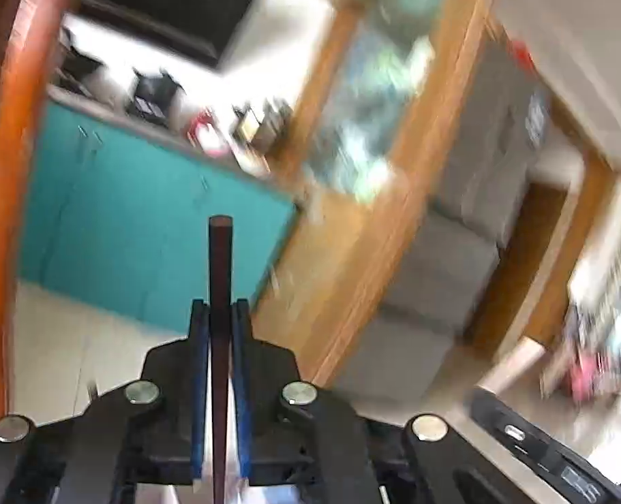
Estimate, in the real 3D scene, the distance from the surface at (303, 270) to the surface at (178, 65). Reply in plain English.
roughly 1.05 meters
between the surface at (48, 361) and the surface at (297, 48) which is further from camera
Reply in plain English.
That would be the surface at (297, 48).
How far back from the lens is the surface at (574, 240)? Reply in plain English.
Approximately 3.60 meters.
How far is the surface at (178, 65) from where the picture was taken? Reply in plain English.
The camera is 1.65 meters from the surface at (178, 65).
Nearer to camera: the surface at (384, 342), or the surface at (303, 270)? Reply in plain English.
The surface at (303, 270) is nearer.
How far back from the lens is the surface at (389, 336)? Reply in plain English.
Around 1.77 meters.
